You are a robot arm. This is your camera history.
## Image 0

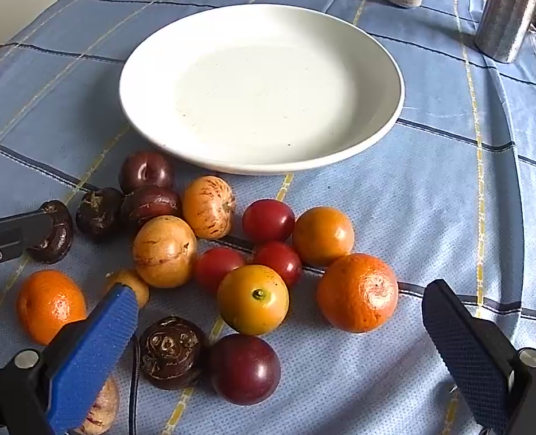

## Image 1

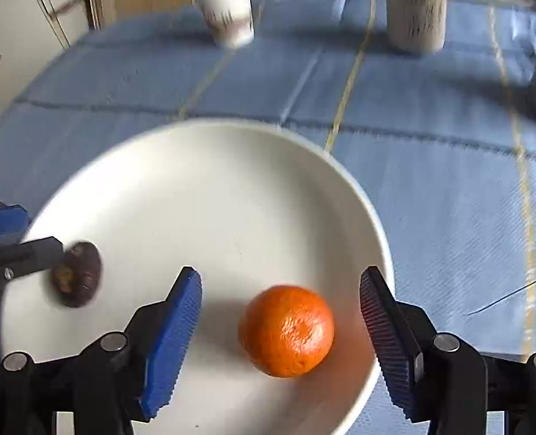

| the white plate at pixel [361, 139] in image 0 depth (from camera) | 25.3 centimeters |
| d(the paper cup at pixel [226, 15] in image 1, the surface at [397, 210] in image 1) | 30.7 centimeters |
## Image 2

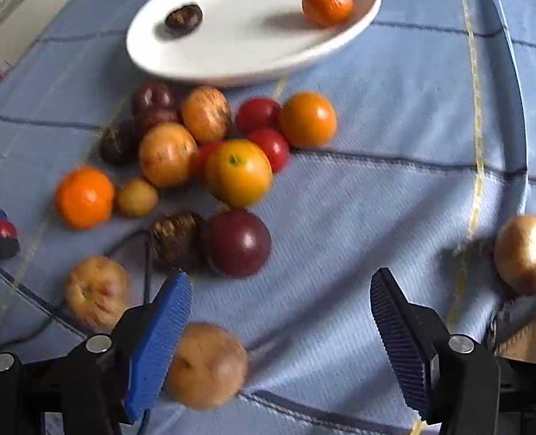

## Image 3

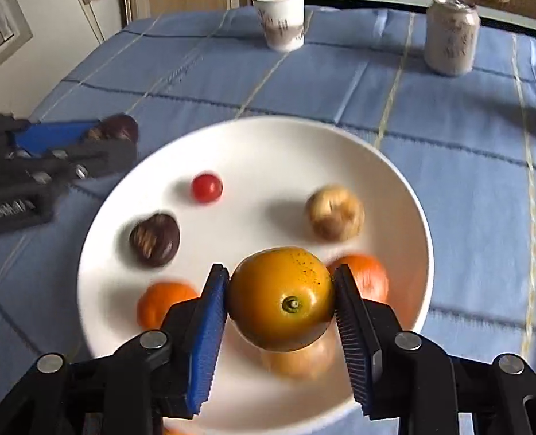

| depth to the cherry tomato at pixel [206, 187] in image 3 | 28.4 centimeters |
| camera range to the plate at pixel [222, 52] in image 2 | 30.1 centimeters |
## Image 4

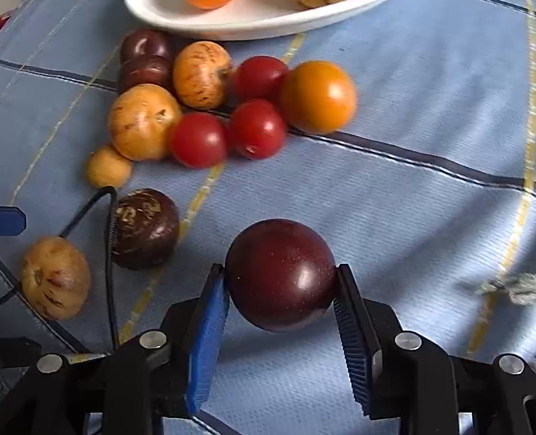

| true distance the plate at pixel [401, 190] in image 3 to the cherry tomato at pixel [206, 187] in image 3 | 15.3 centimeters |
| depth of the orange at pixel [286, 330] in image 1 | 15.4 centimeters |
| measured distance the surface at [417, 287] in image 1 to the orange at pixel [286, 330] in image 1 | 9.0 centimeters |
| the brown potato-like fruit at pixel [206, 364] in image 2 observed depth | 15.1 centimeters |
